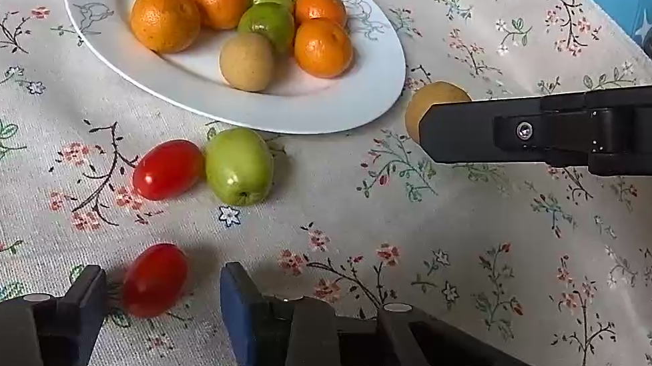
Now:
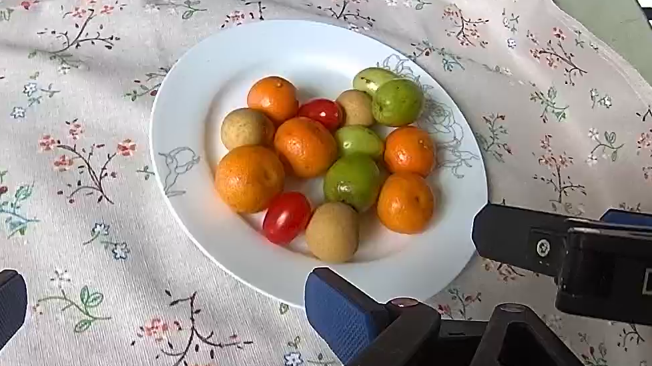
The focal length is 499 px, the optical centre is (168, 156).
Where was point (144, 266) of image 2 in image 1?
[61, 99]
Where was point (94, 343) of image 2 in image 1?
[8, 172]
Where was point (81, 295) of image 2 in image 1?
out of view
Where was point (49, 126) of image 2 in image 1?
out of view
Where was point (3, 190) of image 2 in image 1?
out of view
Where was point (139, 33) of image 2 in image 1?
out of view
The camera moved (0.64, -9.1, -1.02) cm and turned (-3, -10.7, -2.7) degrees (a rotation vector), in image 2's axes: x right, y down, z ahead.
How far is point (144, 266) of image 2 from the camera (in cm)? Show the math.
Same point in image 1: (61, 99)
Lens distortion: small
Corrected for the turn = (61, 99) rotated by (3, 10.7, 2.7) degrees = (159, 71)
Parallax in y = 71 - 266 = -195 px
Pixels from centre = 71 - 156 = -85 px
Depth = (focal length × move down - pixels from centre × move ahead) / parallax = (499 × (-9.1) - (-85) × (-1.02)) / (-195) = (-4540.9 - 86.7) / (-195) = -4627.6 / (-195) = 23.7 cm
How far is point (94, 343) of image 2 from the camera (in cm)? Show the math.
Same point in image 1: (8, 172)
Lens distortion: too large to triangulate
Depth by eye ≈ 21.3 cm
